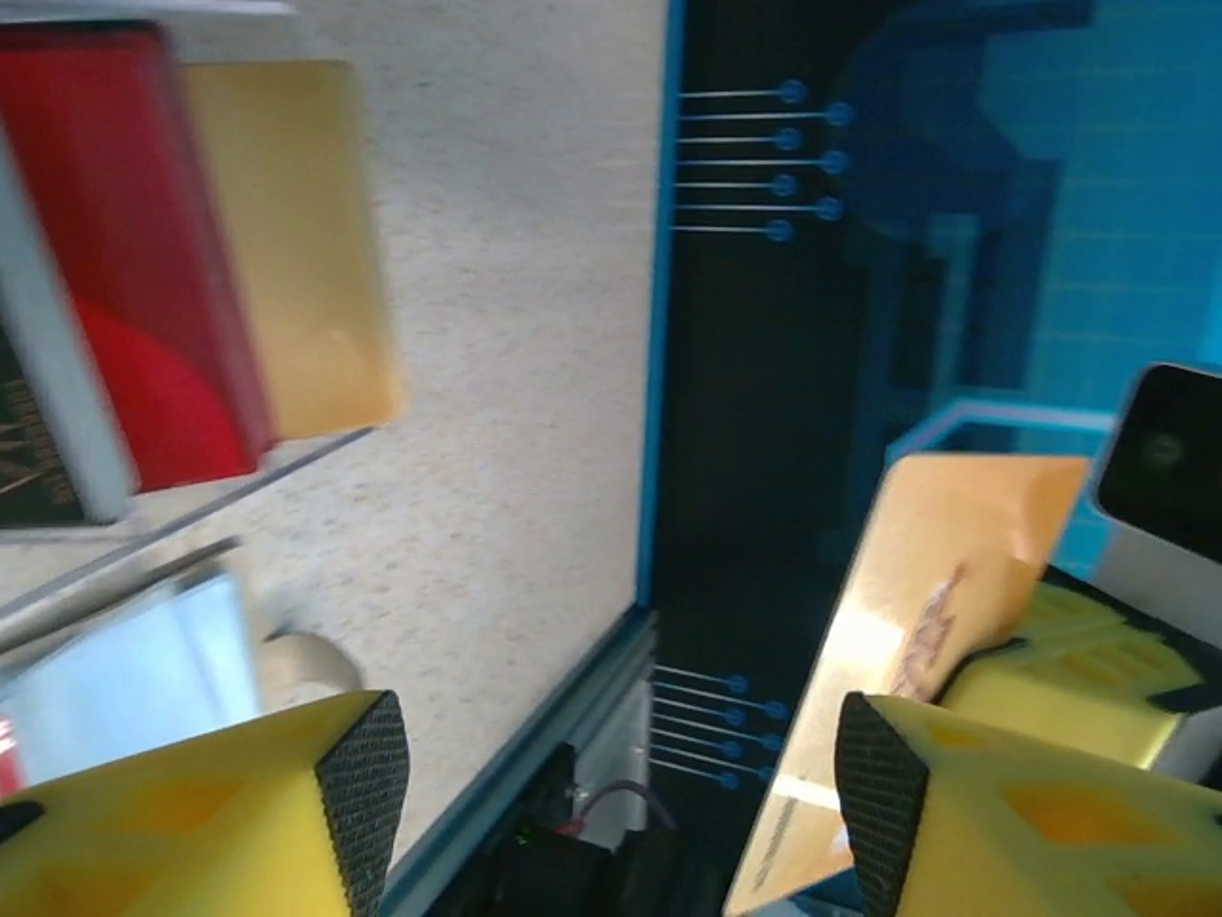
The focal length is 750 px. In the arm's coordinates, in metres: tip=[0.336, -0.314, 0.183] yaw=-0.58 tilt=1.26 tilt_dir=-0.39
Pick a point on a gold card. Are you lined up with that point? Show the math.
Gold card: at (277, 125)
Spot straight below the gripper: left of the picture
Offset right in the picture ~ 0.066 m
Offset up in the picture ~ 0.083 m
Picture right, in the arm's axes = (cos(yaw), sin(yaw)) = (cos(-0.58), sin(-0.58)) = (0.836, -0.548)
Picture up, in the arm's axes = (-sin(yaw), cos(yaw)) = (0.548, 0.836)
Move = offset right * picture right + offset up * picture up = 0.066 * (0.836, -0.548) + 0.083 * (0.548, 0.836) = (0.101, 0.033) m
New position = tip + move = (0.336, -0.314) + (0.101, 0.033) = (0.437, -0.281) m
Length of the move = sqrt(0.101**2 + 0.033**2) = 0.106 m
Lined up (within 0.02 m)? 0.106 >= 0.02, so no
